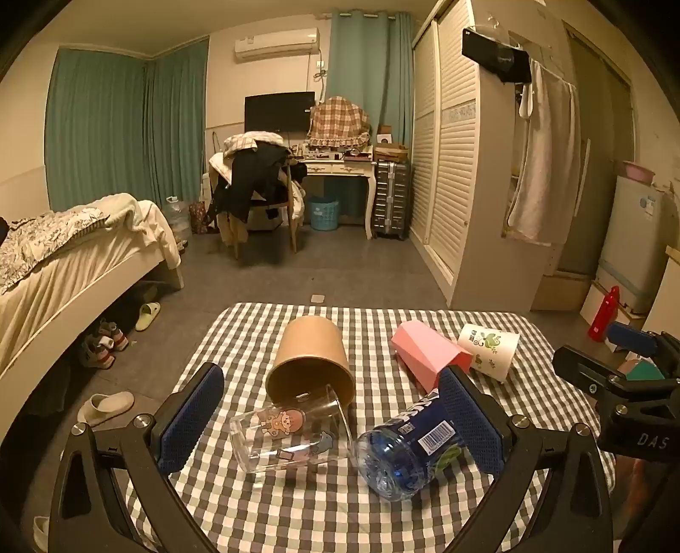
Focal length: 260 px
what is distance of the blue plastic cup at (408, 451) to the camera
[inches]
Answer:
6.3 in
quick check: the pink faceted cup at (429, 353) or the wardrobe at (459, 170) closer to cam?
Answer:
the pink faceted cup
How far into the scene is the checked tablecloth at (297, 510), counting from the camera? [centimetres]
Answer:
16.4 cm
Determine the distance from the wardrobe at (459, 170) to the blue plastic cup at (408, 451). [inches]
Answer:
61.9 in
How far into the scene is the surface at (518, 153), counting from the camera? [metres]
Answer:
0.916 m
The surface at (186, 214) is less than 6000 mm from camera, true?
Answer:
yes
